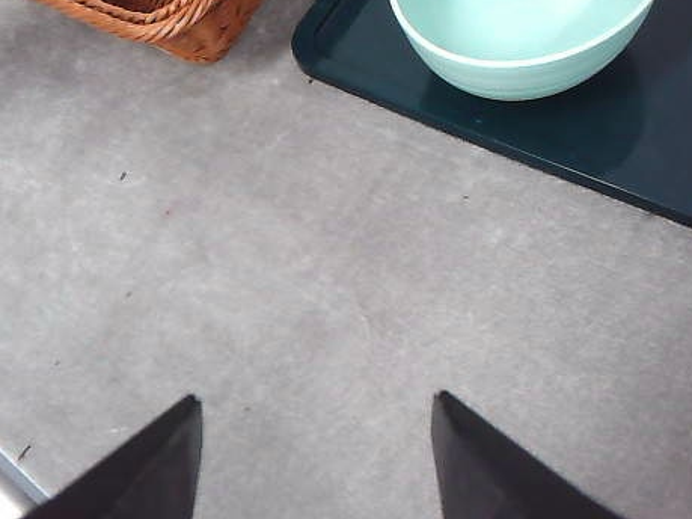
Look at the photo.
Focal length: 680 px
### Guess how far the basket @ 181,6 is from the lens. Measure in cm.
34.3cm or so.

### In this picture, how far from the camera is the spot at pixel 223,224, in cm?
I'd say 35.7cm.

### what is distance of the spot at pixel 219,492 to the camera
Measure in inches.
11.8in or so.

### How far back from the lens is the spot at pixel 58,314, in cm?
Maybe 36.0cm.

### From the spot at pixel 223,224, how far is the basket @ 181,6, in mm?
Approximately 113mm.

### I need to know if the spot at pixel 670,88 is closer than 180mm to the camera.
no

